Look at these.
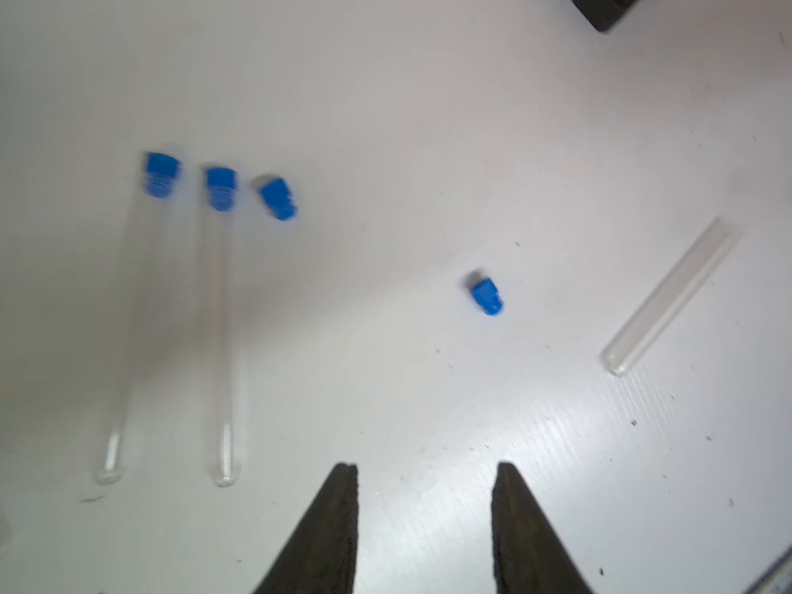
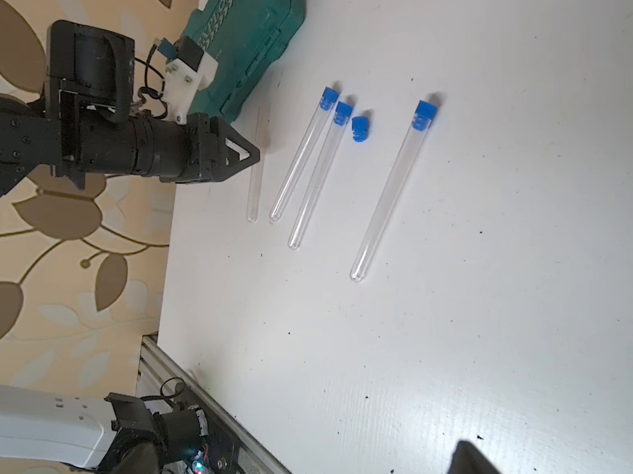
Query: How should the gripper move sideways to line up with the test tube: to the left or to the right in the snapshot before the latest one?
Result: left
